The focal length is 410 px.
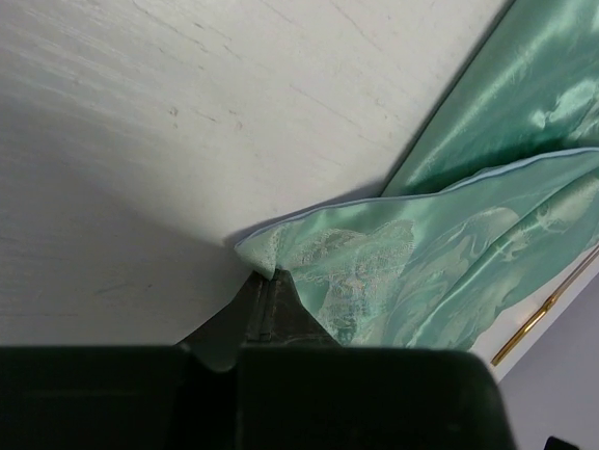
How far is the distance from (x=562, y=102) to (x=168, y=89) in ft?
0.595

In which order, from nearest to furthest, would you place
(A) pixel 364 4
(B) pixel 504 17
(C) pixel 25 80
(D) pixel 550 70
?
(C) pixel 25 80 < (A) pixel 364 4 < (B) pixel 504 17 < (D) pixel 550 70

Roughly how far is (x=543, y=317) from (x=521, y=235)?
0.362 m

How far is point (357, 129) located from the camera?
0.130 metres

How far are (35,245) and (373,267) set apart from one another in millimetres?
122

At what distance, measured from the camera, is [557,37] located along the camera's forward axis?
0.504ft

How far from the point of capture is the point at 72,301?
10.5cm

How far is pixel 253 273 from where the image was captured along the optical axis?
0.134 metres

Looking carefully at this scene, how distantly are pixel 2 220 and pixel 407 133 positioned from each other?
123 mm

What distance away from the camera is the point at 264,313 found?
0.099 metres

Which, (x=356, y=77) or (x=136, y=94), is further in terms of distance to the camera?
(x=356, y=77)

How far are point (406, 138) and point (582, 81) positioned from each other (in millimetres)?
104

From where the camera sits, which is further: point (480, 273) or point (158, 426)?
point (480, 273)

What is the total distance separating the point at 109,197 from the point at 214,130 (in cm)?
3.0

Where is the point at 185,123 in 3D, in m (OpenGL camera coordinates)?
(-0.027, 0.024, -0.096)

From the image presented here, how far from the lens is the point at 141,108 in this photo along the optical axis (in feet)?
0.290

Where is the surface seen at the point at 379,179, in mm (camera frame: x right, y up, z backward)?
(29, 17, -152)

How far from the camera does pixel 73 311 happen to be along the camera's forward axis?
10.7 cm

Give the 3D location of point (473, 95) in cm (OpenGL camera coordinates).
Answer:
(6.3, 4.7, -14.8)

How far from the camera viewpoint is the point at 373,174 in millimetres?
148

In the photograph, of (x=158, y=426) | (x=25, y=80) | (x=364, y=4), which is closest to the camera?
(x=158, y=426)

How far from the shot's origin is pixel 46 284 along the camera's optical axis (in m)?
0.098

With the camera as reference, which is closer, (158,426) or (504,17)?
(158,426)
